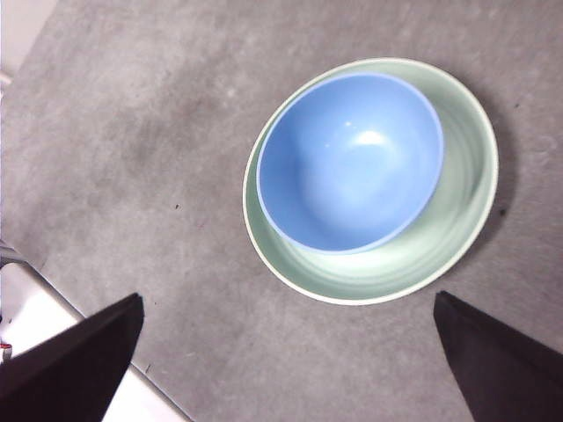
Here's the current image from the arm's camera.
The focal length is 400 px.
1. Does aligning the hand with the green plate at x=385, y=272 involve moving right? Reply YES or NO.
YES
2. lateral delta fingertips to the blue bowl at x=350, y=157
right 5.3 cm
